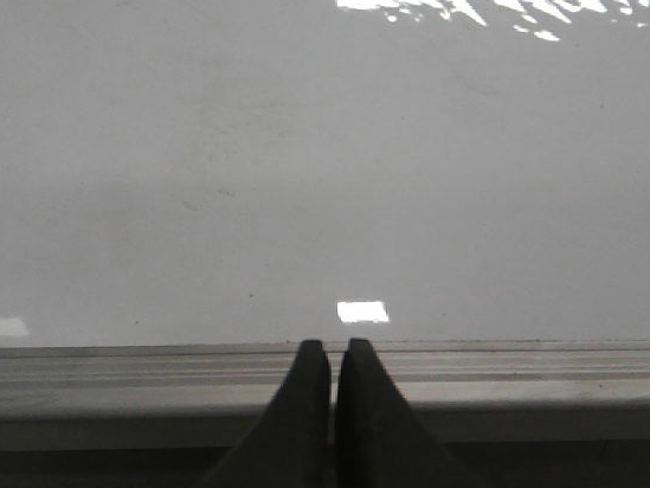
Can you tell how far the spot at pixel (372, 214) is from the camera? Give it in centimetres. About 20 cm
Tell me the distance from the viewpoint to the spot at pixel (467, 19). Give it in centimetres. About 20 cm
How do the spot at pixel (488, 177) and the spot at pixel (340, 463) compare, which is closer to the camera? The spot at pixel (340, 463)
Determine the distance from the spot at pixel (467, 19) to the spot at pixel (372, 214). Give it in centimetres. About 7 cm
What depth would a depth sensor at the camera report for the spot at pixel (340, 5)? Give it in centimetres. About 20 cm
How far is the spot at pixel (340, 463) from the spot at pixel (488, 177)? Give it in centimetres. About 12 cm
